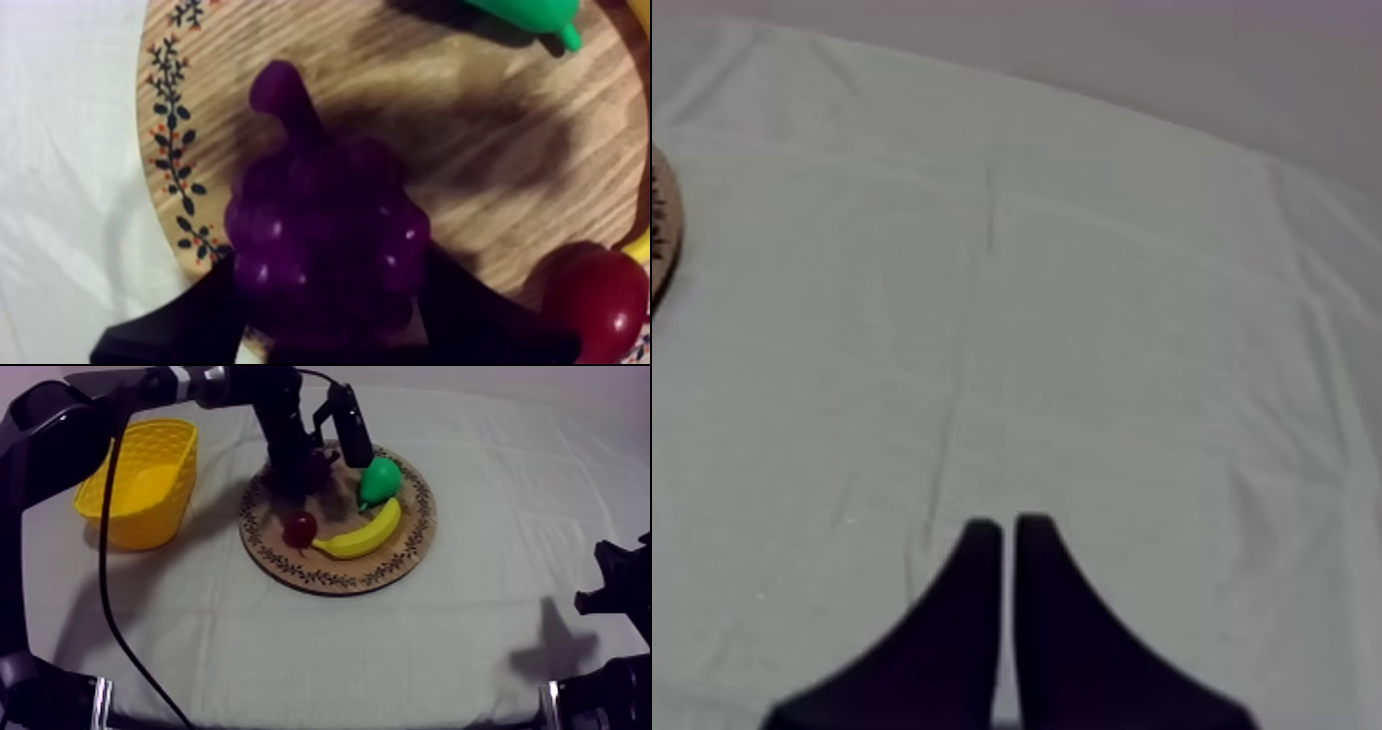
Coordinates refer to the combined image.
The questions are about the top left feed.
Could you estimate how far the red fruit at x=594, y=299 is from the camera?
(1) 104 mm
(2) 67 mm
(1) 104 mm

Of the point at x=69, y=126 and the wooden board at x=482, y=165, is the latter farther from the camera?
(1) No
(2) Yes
(1) No

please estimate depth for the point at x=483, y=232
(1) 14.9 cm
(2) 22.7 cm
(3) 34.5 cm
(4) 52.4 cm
(1) 14.9 cm

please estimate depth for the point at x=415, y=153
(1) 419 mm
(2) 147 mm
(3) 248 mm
(2) 147 mm

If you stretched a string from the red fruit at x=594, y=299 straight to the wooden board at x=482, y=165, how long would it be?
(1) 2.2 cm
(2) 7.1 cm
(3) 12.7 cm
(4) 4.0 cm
(2) 7.1 cm

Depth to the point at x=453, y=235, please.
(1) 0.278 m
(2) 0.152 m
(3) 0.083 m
(2) 0.152 m

